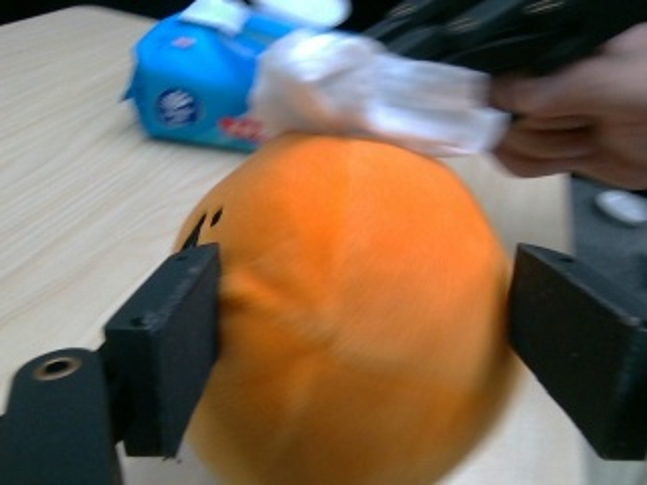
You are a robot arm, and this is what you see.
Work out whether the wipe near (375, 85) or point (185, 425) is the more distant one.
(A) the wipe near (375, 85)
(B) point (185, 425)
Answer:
A
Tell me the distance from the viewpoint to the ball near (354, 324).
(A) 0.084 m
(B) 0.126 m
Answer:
A
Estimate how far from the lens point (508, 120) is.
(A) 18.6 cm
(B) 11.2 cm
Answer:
A
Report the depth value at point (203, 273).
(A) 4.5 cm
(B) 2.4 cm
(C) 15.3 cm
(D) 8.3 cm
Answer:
D
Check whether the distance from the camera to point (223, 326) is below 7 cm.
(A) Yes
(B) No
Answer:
B
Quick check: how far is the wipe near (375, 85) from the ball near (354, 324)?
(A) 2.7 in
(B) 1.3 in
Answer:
A
